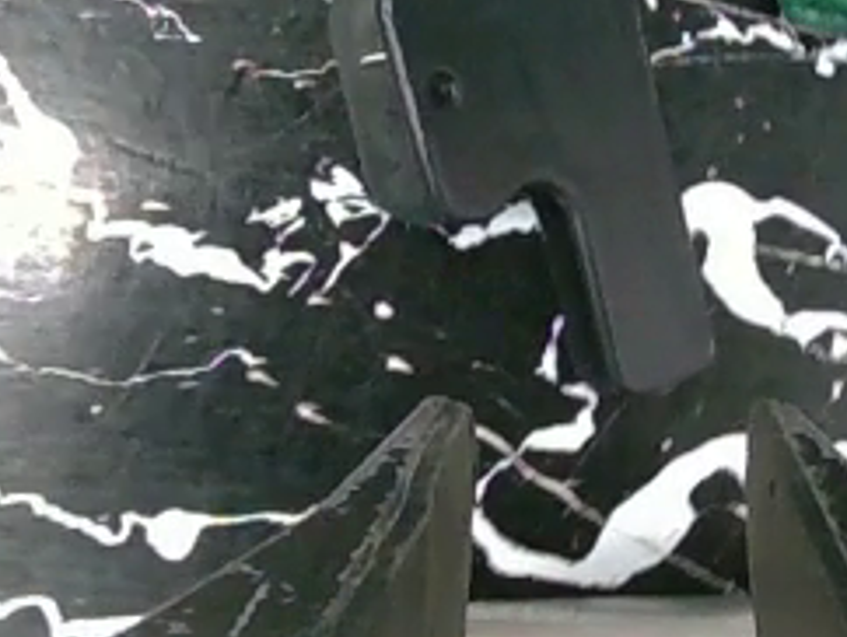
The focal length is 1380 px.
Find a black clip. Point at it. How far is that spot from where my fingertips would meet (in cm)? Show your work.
Where the fingertips would meet: at (613, 449), depth ≈ 14.9 cm
Black clip: at (495, 71), depth ≈ 18.7 cm
Ahead = object depth - fingertip depth = 18.7 - 14.9 = 3.8 cm
Right of the fingertips ≈ -1.7 cm
Down from the fingertips ≈ -4.6 cm
Total distance = √(ahead² + right² + down²) = √(3.8² + (-1.7)² + (-4.6)²) = 6.2 cm
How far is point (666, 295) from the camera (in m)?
0.21
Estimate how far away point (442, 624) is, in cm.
12.2
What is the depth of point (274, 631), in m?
0.09
